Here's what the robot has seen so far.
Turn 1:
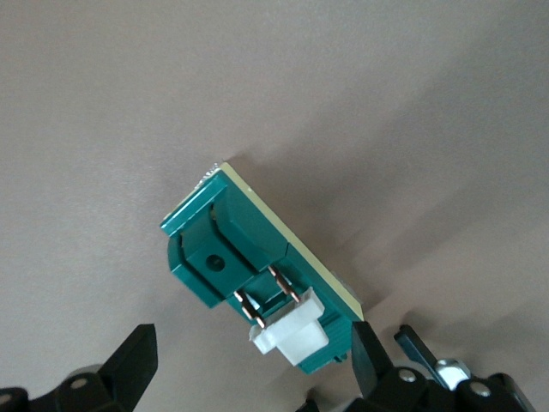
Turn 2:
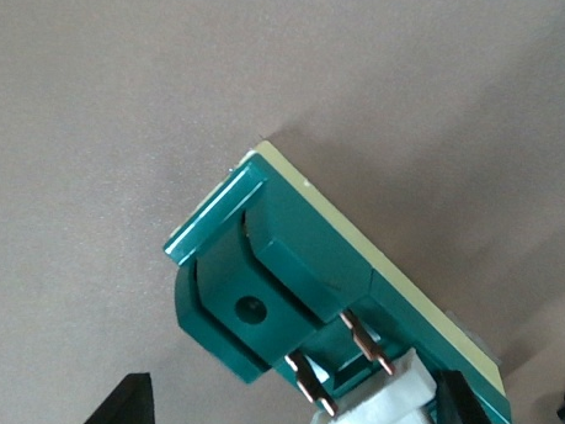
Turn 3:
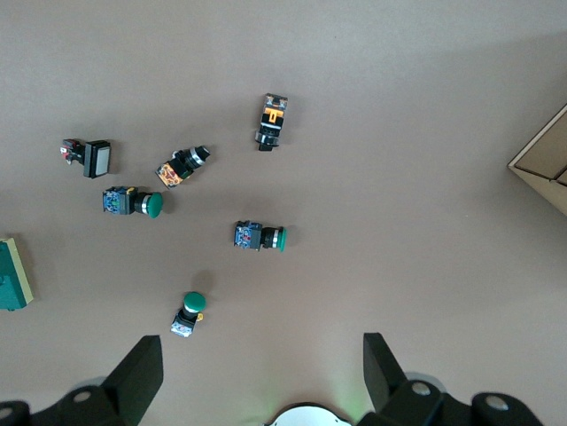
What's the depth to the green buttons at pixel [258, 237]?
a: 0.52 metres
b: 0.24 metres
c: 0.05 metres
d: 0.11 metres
a
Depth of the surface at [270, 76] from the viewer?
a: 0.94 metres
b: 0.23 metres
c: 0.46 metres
c
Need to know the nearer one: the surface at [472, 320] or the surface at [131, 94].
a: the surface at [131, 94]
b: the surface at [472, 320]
a
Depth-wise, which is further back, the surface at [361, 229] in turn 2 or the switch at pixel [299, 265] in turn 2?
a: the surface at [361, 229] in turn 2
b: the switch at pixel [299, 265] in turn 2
a
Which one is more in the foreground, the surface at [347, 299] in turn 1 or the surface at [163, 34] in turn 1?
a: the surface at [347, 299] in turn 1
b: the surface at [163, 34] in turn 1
b
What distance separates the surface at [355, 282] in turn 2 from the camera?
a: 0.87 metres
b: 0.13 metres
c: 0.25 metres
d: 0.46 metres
b
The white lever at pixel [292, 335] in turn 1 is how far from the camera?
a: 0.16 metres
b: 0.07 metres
a
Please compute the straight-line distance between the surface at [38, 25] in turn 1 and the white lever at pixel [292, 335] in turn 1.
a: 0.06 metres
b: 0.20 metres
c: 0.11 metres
b
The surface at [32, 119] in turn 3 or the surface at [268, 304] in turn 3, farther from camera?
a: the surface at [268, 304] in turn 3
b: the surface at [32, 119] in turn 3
a
